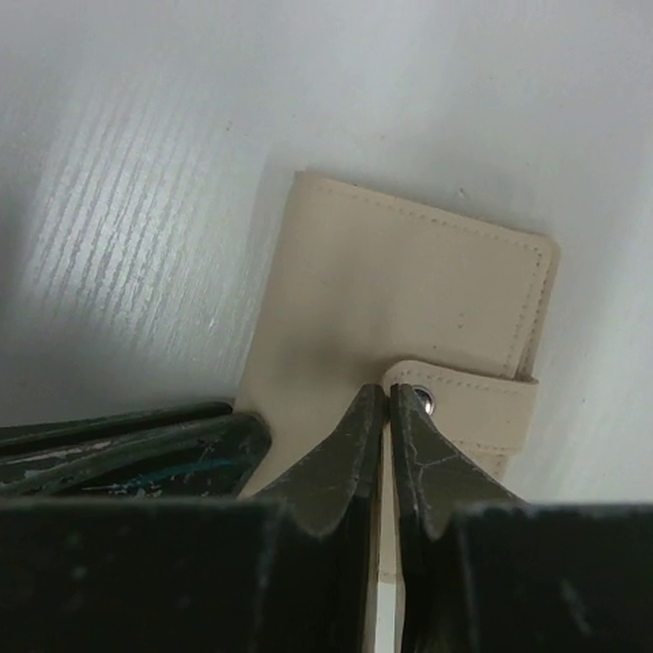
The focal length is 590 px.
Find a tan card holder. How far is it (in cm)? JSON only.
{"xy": [408, 286], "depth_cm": 15.9}
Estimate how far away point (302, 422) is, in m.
0.161
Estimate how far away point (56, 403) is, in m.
0.155
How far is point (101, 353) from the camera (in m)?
0.155
